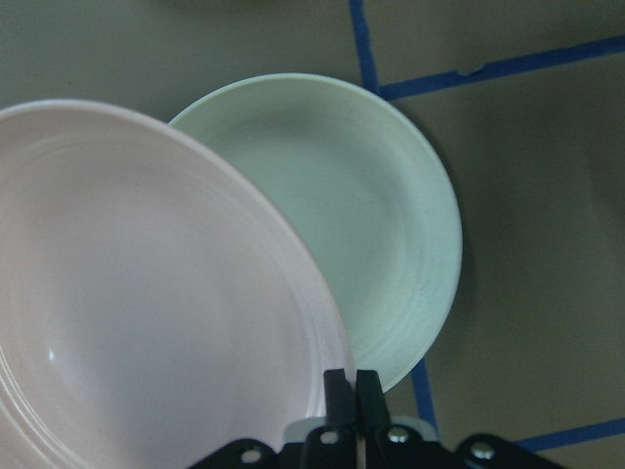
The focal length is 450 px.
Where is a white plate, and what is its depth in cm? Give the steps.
Location: (346, 166)
Opposite edges: (256, 77), (443, 320)
Apparent size = sqrt((443 - 256)**2 + (320 - 77)**2) = 307 px
True size ~ 17.7 cm
Distance from the camera = focal length * true size / apparent size = 450 * 17.7 / 307 = 25.9 cm
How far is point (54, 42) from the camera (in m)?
0.29
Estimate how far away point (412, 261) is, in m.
0.28
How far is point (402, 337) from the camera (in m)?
0.28
